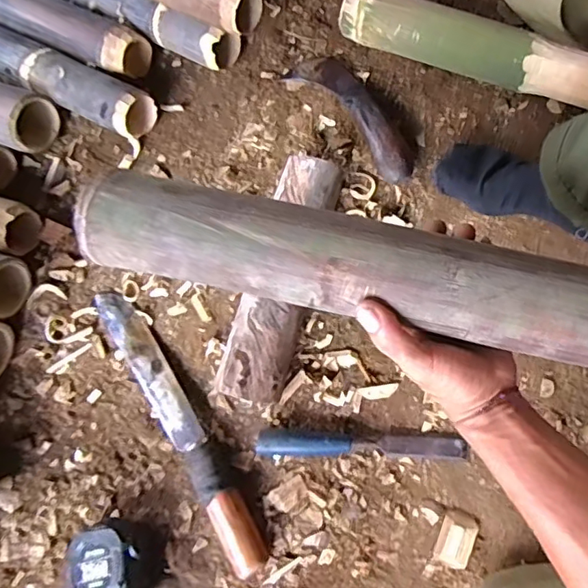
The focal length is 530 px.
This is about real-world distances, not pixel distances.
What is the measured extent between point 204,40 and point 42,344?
40.5cm

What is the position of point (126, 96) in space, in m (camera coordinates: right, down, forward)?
(-0.192, -0.237, 0.651)

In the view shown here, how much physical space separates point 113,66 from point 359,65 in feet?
0.994

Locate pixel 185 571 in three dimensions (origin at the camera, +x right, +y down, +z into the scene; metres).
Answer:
(-0.102, 0.280, 0.632)

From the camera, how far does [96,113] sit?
66.8 centimetres

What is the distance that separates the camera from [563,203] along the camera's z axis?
474 mm

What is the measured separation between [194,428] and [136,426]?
0.247ft

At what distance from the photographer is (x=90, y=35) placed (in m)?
0.677

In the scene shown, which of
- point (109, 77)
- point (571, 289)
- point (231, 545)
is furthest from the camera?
point (109, 77)

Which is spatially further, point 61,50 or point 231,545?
point 61,50

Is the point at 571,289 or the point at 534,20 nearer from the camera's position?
the point at 571,289

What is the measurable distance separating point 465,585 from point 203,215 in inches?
18.56

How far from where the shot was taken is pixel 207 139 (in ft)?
2.274

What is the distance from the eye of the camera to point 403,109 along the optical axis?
64.1 centimetres

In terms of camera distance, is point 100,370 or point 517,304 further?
point 100,370

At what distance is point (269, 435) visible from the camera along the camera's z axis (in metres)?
0.617

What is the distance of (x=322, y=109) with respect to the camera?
26.19 inches

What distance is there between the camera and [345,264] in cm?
35.2

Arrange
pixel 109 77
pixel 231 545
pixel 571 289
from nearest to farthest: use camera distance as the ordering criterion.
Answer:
pixel 571 289 → pixel 231 545 → pixel 109 77

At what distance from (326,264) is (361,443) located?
314 mm

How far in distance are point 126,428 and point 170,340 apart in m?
0.107

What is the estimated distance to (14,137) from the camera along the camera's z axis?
68.0 cm

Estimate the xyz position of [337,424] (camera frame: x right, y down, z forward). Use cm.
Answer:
(5.5, 14.1, 62.7)
